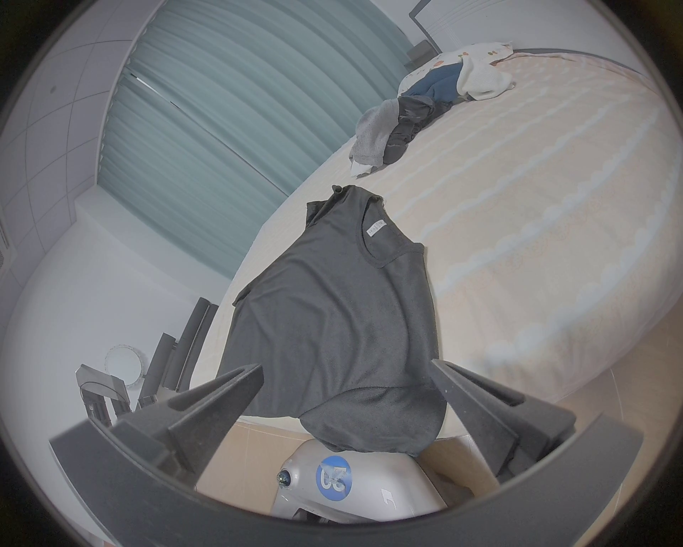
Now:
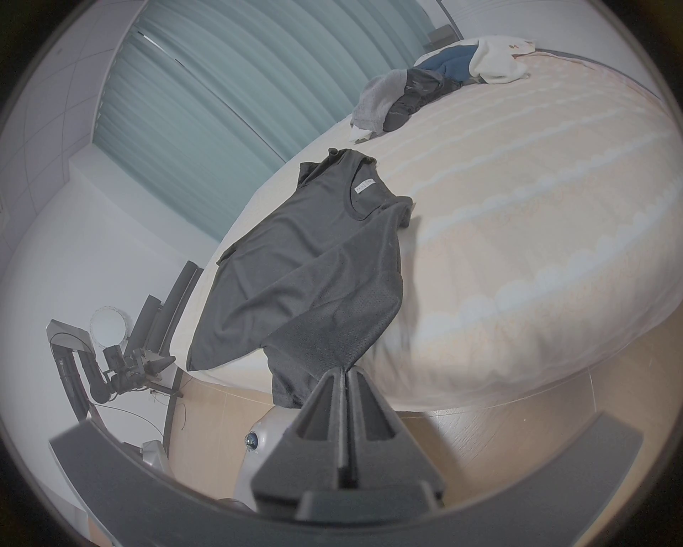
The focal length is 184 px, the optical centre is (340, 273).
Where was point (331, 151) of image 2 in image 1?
[335, 188]
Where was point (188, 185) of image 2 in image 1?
[195, 224]
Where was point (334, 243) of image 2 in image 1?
[356, 292]
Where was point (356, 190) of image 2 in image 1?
[369, 233]
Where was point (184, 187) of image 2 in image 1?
[191, 226]
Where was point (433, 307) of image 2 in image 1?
[460, 355]
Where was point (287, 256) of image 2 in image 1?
[309, 304]
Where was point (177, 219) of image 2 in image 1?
[187, 258]
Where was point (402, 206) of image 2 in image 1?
[421, 257]
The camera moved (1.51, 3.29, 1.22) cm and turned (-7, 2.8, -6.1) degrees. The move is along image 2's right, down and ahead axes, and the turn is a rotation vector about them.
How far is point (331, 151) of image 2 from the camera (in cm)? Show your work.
Match in image 1: (335, 188)
Lens distortion: too large to triangulate
Estimated depth ≈ 41.2 cm
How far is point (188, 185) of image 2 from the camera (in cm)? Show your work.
Match in image 1: (195, 224)
Lens distortion: too large to triangulate
Estimated depth ≈ 165.3 cm
